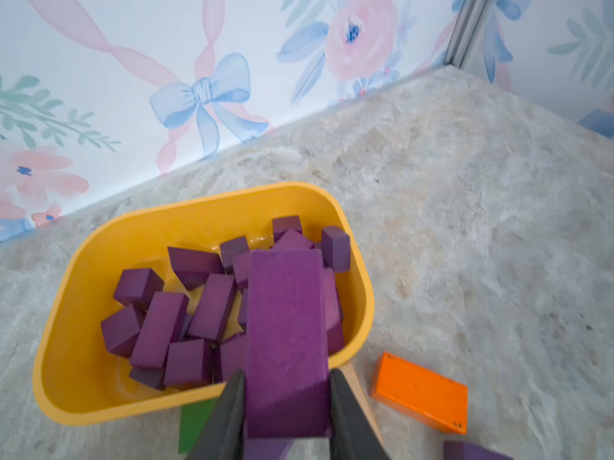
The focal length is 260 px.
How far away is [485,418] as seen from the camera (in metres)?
0.205

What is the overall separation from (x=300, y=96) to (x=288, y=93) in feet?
0.082

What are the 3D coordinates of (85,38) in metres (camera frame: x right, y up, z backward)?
(-0.233, 0.188, -0.255)

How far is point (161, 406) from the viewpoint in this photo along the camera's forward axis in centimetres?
15.0

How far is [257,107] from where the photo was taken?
0.408 meters

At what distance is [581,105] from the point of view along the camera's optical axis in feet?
1.458

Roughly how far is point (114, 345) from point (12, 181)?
0.875ft

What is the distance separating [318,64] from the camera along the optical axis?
419 mm

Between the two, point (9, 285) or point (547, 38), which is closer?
point (9, 285)

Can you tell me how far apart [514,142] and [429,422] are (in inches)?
14.52

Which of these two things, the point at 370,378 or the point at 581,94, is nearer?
the point at 370,378

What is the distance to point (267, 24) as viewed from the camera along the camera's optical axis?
1.125 ft

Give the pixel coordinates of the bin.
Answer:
(75, 319)

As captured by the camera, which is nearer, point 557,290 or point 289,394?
point 289,394

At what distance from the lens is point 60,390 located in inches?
6.38

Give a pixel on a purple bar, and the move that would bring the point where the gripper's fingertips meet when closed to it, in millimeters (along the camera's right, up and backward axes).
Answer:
[284,319], offset (0, 23, 8)

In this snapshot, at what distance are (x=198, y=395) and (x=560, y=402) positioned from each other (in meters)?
0.267

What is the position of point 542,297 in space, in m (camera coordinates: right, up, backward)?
(0.218, -0.059, -0.258)

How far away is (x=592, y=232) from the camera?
0.979 feet
